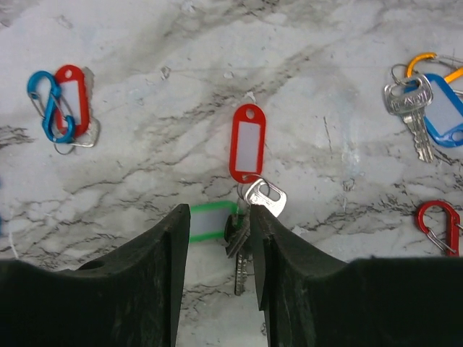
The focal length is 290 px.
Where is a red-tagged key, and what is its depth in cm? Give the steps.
Pixel: (248, 131)
Endpoints: (244, 183), (250, 104)
Apparent size = sqrt((250 - 244)**2 + (183 - 104)**2) = 79 px
True size ~ 4.8 cm
Depth = focal length * true size / apparent size = 290 * 4.8 / 79 = 17.6 cm
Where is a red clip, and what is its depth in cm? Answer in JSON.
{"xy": [451, 247], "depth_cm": 16.5}
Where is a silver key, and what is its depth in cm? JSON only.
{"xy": [407, 105], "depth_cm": 16.9}
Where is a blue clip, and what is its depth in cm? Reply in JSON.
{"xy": [55, 92], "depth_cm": 18.4}
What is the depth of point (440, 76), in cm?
16.2
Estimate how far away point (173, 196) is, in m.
0.185
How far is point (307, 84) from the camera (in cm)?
17.7
